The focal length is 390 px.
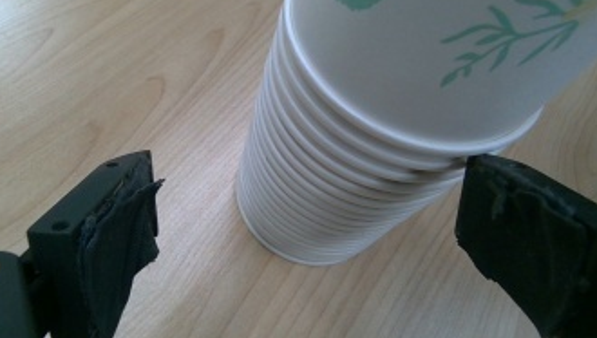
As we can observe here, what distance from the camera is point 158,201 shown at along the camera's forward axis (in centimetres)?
17.2

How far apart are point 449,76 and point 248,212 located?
110 millimetres

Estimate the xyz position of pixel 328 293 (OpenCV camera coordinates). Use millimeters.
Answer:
(13, 54, 173)

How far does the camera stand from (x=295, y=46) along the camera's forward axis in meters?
0.089

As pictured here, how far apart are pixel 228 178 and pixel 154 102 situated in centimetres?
5.6

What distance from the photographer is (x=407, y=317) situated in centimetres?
17.8

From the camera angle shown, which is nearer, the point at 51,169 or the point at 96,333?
the point at 96,333

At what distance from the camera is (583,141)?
0.258 meters

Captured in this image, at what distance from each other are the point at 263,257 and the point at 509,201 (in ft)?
0.367

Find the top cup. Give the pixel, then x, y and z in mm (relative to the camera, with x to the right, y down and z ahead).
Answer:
(427, 33), at (22, -24, 71)

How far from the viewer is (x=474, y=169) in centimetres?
9.1

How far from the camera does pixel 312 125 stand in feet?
0.309

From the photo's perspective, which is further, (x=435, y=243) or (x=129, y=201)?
(x=435, y=243)

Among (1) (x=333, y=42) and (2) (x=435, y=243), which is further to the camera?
(2) (x=435, y=243)

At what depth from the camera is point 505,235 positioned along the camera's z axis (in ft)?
0.282

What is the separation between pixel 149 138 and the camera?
0.185 m

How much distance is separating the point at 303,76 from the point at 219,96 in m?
0.126

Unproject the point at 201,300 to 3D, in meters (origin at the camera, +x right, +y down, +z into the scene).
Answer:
(-0.040, 0.054, 0.158)
